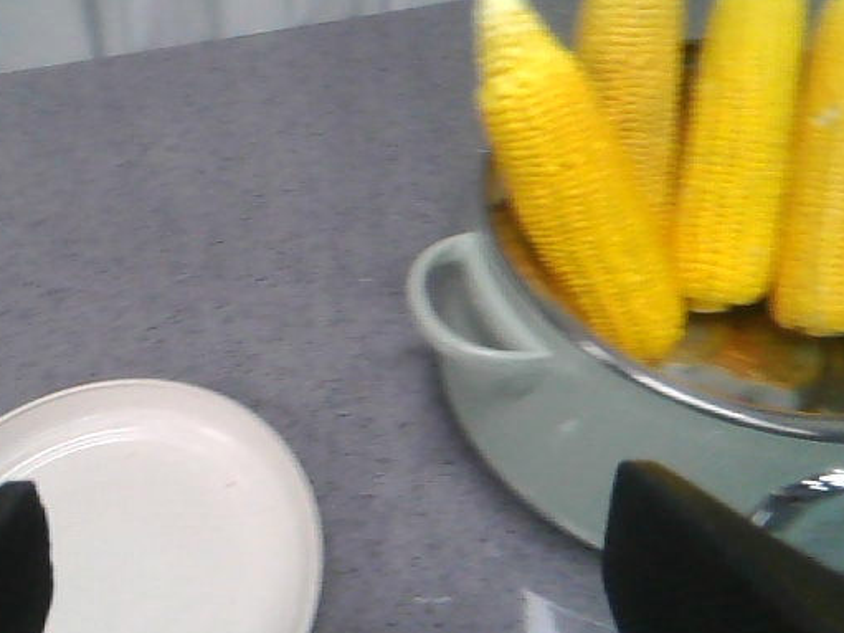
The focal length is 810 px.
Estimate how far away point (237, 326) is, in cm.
47.1
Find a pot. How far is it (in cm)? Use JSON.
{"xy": [758, 407], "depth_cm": 27.8}
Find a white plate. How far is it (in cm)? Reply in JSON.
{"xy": [177, 501], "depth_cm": 38.8}
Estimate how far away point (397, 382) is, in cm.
44.8
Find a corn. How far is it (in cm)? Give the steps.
Pixel: (555, 146)
Edges: (513, 199), (623, 150)
Span in pixels = √((623 - 513)² + (199 - 150)²) = 120 px
Physical span ≈ 4.5 cm
Depth = focal length · physical span / span in pixels = 810 · 4.5 / 120 = 30.4 cm
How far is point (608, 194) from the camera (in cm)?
32.0
